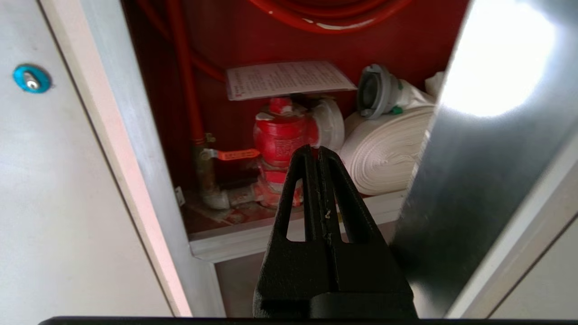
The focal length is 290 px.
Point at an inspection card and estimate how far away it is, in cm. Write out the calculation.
Position in the image: (289, 78)
Edges: (225, 84), (344, 74)
Span in the image = sqrt((344 - 225)^2 + (84 - 74)^2) = 119 px
Physical span ≈ 20.5 cm
Distance = focal length * physical span / span in the image = 290 * 20.5 / 119 = 50.0 cm
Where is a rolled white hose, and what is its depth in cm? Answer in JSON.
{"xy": [388, 149], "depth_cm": 63.3}
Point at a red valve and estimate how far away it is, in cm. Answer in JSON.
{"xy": [282, 136], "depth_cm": 53.2}
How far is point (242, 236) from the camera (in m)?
0.588
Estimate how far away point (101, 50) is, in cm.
33.3
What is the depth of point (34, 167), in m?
0.606
